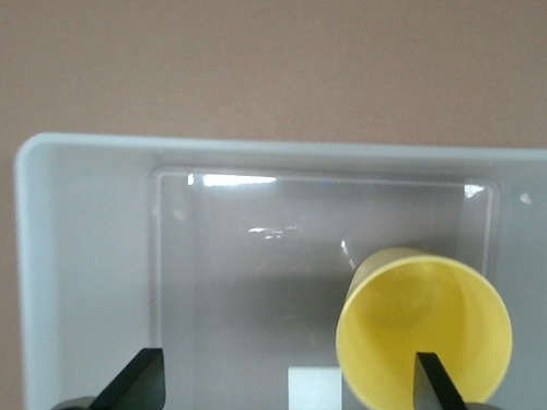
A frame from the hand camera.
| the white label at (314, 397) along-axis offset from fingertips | 11.3 cm |
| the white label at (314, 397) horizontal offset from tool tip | right by 0.8 cm |
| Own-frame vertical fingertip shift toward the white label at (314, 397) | down |
